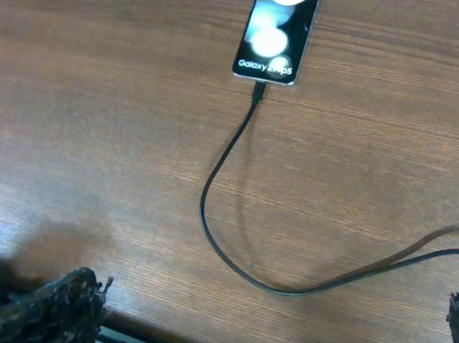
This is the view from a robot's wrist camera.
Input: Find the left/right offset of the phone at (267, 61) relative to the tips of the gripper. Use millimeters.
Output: left 17
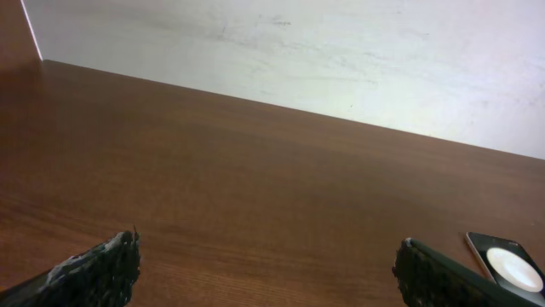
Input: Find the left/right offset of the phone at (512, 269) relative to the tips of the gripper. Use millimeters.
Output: right 282
